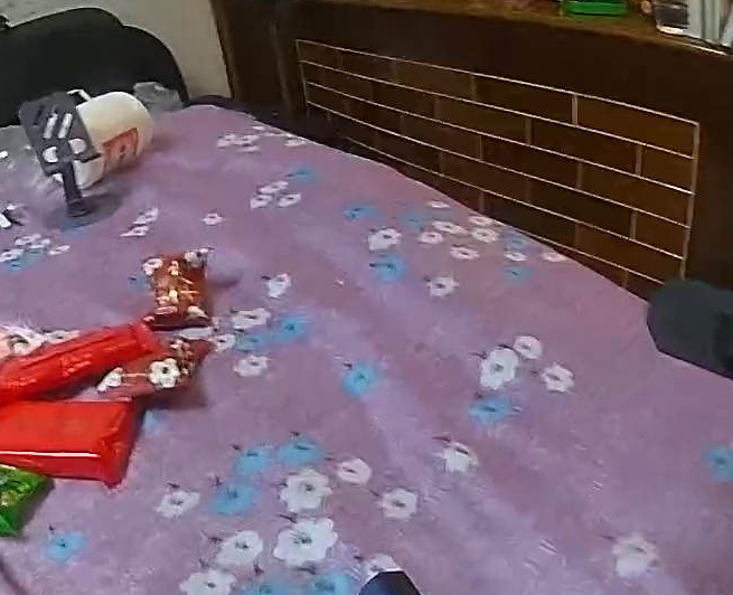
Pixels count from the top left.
Q: Which one's further back, the point at x=415, y=169 or the point at x=618, y=125?
A. the point at x=415, y=169
B. the point at x=618, y=125
A: A
Q: Which one's further back, the point at x=495, y=576 or the point at x=162, y=181?
A. the point at x=162, y=181
B. the point at x=495, y=576
A: A
Q: Which one's further back, the point at x=476, y=407 or the point at x=563, y=0?
A. the point at x=563, y=0
B. the point at x=476, y=407
A: A
Q: Is the point at x=351, y=328 less than 0.6 m away from where the picture was taken?
A. Yes
B. No
A: A
Q: What's the as-the-crow-flies distance from the point at x=618, y=125 to the point at x=415, y=169?
A. 0.226 m
B. 0.467 m
A: B
